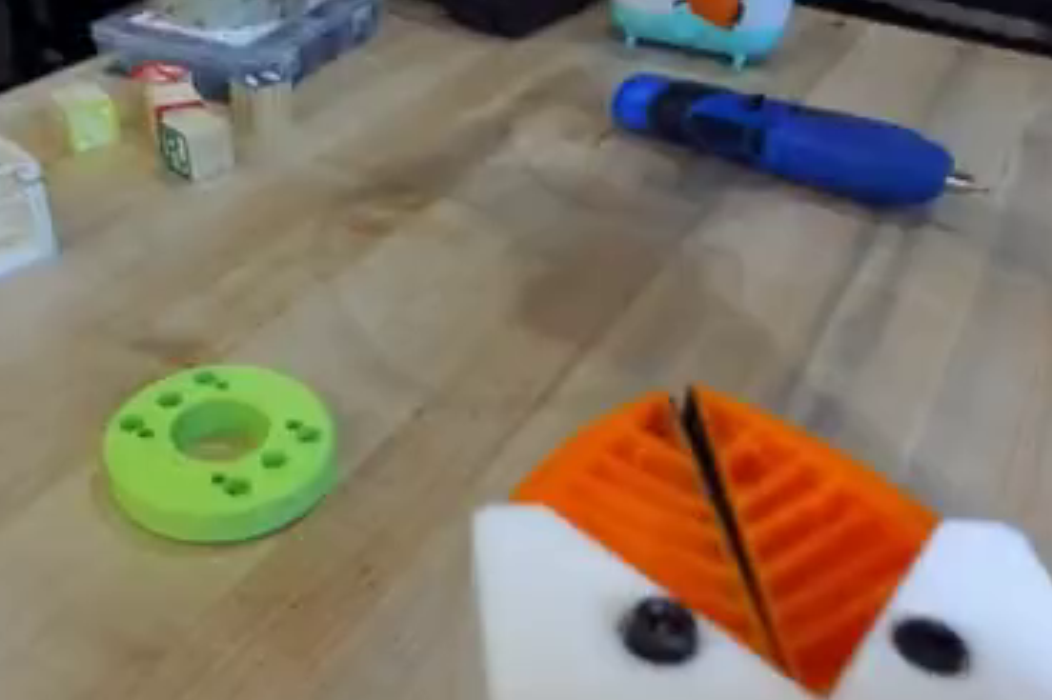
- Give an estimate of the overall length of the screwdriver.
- About 0.23m
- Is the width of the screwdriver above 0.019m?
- Yes
